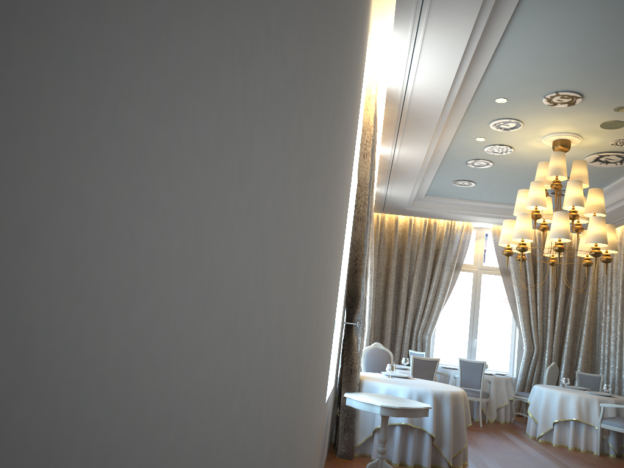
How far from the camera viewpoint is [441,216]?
11960 mm

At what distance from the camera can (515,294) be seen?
11.8m

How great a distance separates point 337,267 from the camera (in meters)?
4.02

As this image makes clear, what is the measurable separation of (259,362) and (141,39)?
2.90 ft

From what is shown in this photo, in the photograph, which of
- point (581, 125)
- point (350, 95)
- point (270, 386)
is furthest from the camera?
point (581, 125)

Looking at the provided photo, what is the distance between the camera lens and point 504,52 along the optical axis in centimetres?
547

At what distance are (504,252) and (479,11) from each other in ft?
12.5

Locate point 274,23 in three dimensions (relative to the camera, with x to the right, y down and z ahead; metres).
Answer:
(-0.07, -0.39, 1.00)

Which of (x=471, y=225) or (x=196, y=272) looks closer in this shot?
(x=196, y=272)

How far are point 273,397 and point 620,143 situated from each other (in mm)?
7485

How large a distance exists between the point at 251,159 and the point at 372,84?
209 inches

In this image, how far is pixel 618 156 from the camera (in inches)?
308

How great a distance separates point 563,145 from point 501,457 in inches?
166

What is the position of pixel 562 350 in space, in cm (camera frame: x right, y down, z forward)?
(545, 252, 1175)

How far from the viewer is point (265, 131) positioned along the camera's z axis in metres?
1.02

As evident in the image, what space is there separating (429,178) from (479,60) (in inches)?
176

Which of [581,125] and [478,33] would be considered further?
[581,125]

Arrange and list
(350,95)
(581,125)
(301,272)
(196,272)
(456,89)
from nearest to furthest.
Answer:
(196,272)
(301,272)
(350,95)
(456,89)
(581,125)

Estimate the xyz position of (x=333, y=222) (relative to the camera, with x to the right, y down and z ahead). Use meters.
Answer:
(0.12, -0.07, 3.02)

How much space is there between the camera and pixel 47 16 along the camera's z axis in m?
0.34

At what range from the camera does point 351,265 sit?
20.3 feet

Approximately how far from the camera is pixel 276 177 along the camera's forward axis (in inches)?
46.6

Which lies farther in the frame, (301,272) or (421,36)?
(421,36)
